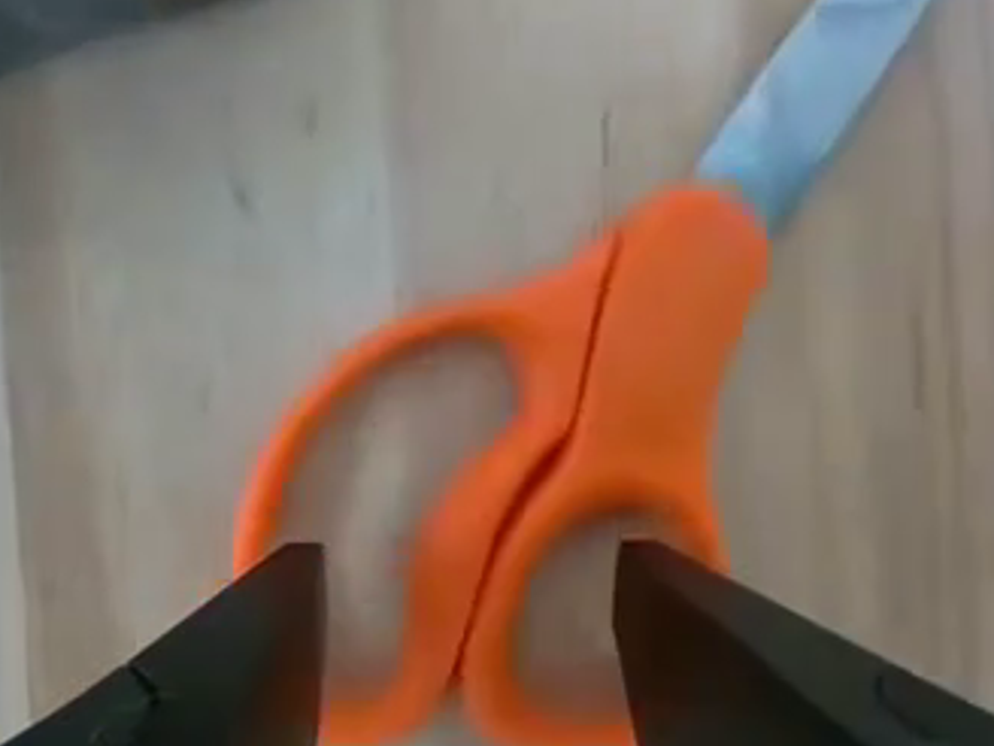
Q: Check whether the end effector's approach axis comes within 2 centimetres of the orange-handled scissors at column 531, row 504. Write 1 for yes and 0 for no.
A: 1
